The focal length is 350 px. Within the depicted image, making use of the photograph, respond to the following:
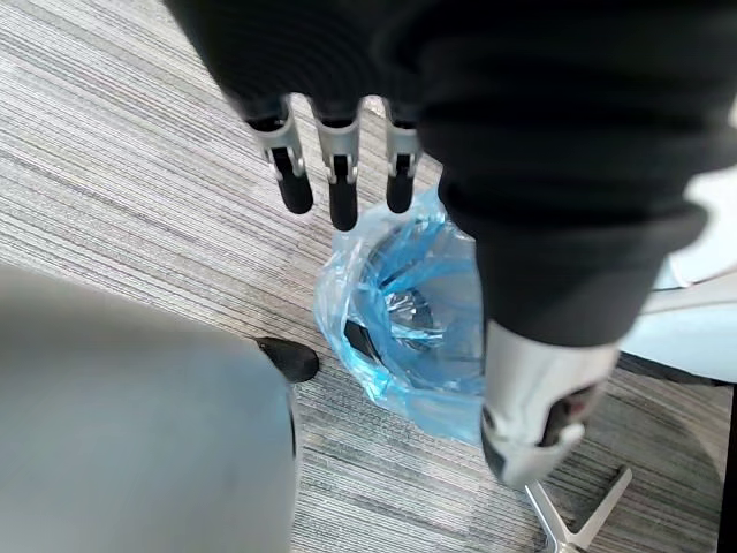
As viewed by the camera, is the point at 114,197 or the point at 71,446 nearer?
the point at 71,446

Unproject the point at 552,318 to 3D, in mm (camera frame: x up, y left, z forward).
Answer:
(-6, -30, 61)

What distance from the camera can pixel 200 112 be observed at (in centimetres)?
60.3

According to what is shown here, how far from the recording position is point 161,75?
1.952 ft

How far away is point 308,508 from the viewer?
53.6cm

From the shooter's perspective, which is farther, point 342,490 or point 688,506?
point 688,506

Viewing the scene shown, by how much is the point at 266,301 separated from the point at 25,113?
45.5 centimetres

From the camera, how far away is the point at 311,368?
1.846 feet

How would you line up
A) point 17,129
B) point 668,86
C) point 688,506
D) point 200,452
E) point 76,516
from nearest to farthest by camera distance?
point 668,86, point 76,516, point 200,452, point 17,129, point 688,506

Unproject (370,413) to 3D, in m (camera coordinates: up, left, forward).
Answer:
(-0.217, 0.017, 0.592)

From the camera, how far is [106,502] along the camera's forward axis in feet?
0.342

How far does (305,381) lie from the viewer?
569 millimetres

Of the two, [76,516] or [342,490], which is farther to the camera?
[342,490]

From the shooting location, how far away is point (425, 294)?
590 mm

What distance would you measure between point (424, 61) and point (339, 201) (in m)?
0.115

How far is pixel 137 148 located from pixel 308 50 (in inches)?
25.54

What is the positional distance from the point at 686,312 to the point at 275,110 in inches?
20.70

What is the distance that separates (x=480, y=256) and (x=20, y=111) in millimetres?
769

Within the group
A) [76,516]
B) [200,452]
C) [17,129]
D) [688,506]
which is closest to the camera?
[76,516]

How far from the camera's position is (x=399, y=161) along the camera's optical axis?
153 millimetres

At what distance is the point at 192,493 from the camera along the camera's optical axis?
13.1 centimetres

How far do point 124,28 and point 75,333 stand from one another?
0.734 meters

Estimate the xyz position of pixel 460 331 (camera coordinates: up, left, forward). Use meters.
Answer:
(-0.073, -0.127, 0.555)
